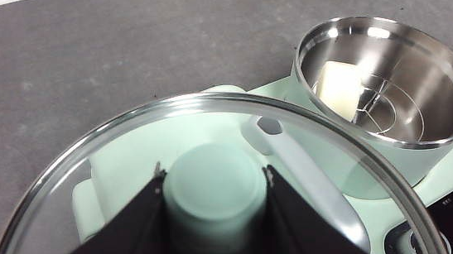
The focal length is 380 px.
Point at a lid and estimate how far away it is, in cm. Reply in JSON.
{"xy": [221, 154], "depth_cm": 11.3}
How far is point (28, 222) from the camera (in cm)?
14.5
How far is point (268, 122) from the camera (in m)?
0.192
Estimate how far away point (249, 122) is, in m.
0.191
